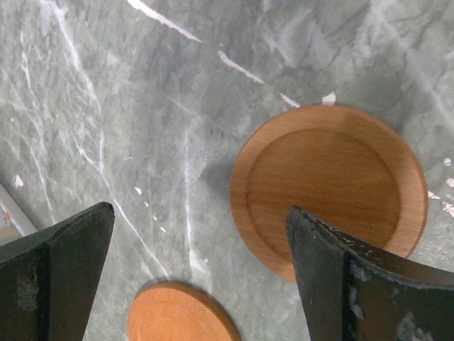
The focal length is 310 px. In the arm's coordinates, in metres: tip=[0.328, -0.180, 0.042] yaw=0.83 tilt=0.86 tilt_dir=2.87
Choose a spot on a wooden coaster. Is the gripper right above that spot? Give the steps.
Wooden coaster: at (325, 160)
Spot straight below the gripper: (224, 196)
Gap right in the image ~ 0.055 m
Gap up in the image ~ 0.024 m
Image right, in the arm's axes = (cos(yaw), sin(yaw)) = (cos(0.83), sin(0.83)) = (0.675, 0.738)
Image up, in the arm's axes = (-sin(yaw), cos(yaw)) = (-0.738, 0.675)
Move = gap right * image right + gap up * image up = 0.055 * (0.675, 0.738) + 0.024 * (-0.738, 0.675) = (0.019, 0.057) m
Goal = tip + move = (0.328, -0.180) + (0.019, 0.057) = (0.347, -0.123) m
Length of the move = sqrt(0.019**2 + 0.057**2) = 0.060 m
Lined up (within 0.02 m)? 0.060 >= 0.02, so no
